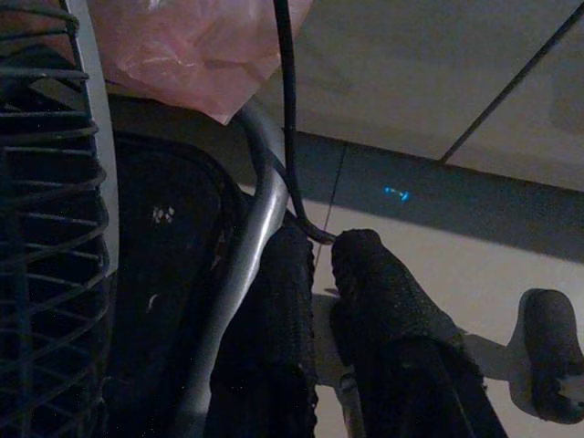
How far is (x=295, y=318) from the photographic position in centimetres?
6.5

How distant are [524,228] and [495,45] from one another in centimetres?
36.8

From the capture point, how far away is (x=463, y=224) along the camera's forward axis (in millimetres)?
604

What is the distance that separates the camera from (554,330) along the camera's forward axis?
55.8cm

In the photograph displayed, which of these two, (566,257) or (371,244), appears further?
(566,257)

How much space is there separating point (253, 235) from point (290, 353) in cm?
16.2

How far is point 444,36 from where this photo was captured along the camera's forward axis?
1.075ft

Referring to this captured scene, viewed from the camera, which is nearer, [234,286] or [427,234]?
[234,286]

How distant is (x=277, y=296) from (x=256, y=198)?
160 millimetres

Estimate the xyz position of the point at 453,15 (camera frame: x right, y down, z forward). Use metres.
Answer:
(0.131, -0.172, 0.302)

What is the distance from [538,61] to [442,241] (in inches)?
12.99

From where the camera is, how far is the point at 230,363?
0.062 m

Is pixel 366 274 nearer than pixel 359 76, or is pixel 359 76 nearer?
pixel 366 274

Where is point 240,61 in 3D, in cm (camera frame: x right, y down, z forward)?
(-3.0, -8.4, 19.1)

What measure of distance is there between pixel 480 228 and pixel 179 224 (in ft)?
1.692

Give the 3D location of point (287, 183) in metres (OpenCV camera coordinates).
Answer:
(-0.006, -0.024, 0.232)

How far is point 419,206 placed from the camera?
0.616 meters

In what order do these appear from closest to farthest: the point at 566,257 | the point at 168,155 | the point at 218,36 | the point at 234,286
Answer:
the point at 218,36 → the point at 234,286 → the point at 168,155 → the point at 566,257

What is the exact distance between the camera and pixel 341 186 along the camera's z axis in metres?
0.636

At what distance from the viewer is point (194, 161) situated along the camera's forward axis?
0.265m

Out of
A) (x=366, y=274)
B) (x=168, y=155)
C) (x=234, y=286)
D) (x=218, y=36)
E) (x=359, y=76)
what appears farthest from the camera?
(x=359, y=76)

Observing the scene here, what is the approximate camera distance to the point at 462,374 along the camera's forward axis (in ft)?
0.195

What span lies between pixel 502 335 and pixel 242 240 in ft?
1.718
